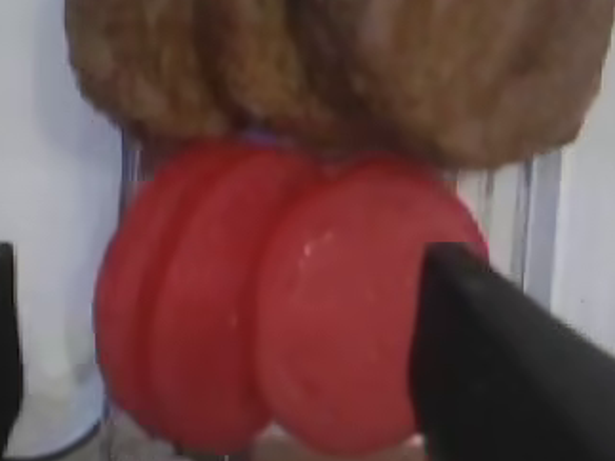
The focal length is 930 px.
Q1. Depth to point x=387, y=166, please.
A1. 25.6 centimeters

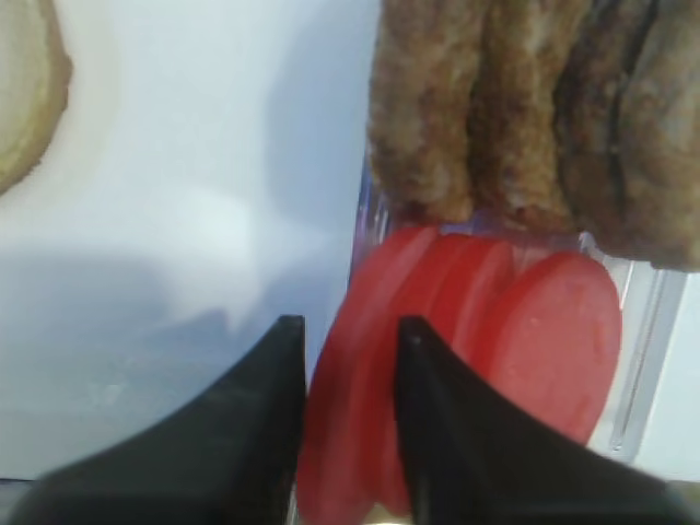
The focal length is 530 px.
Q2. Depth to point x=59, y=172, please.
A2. 16.9 centimeters

